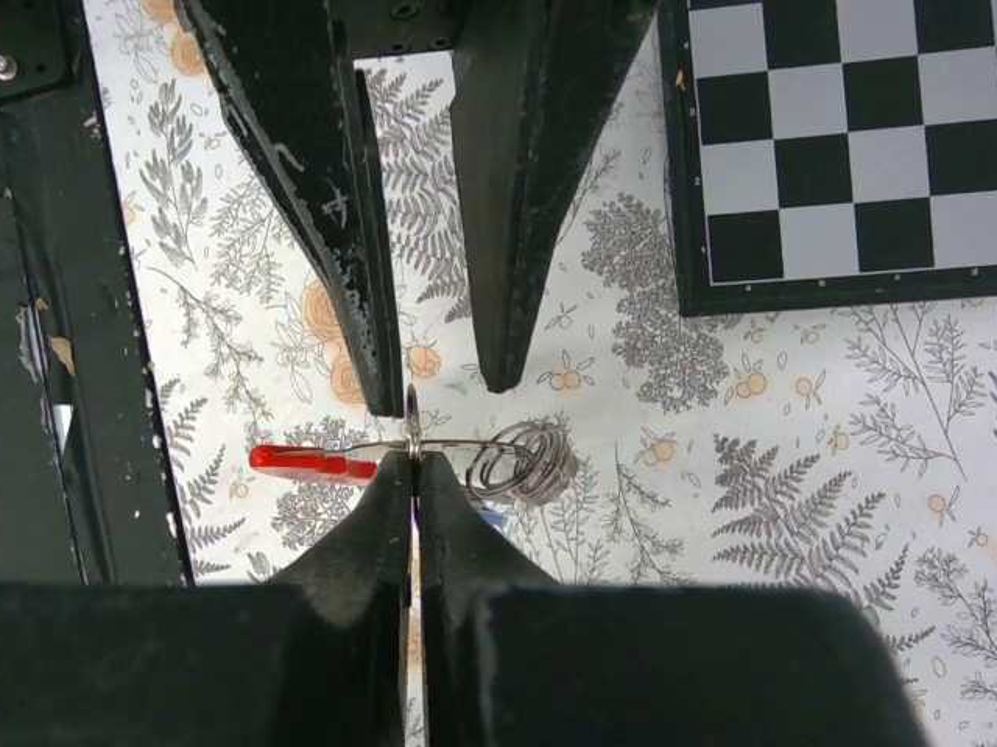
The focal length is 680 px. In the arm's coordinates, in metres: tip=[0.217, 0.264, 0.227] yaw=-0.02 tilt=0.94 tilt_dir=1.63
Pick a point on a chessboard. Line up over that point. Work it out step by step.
Chessboard: at (870, 115)
Spot straight below the gripper: (464, 438)
Error right in the image ≈ 0.204 m
Error up in the image ≈ 0.161 m
Image right, in the arm's axes = (cos(yaw), sin(yaw)) = (cos(-0.02), sin(-0.02)) = (1.000, -0.020)
Image up, in the arm's axes = (-sin(yaw), cos(yaw)) = (0.020, 1.000)
Move = error right × image right + error up × image up = 0.204 × (1.000, -0.020) + 0.161 × (0.020, 1.000) = (0.207, 0.157) m
New position = tip + move = (0.217, 0.264) + (0.207, 0.157) = (0.424, 0.421) m
Length of the move = √(0.207² + 0.157²) = 0.260 m
Already lined up (within 0.02 m)? 0.260 ≥ 0.02, so no
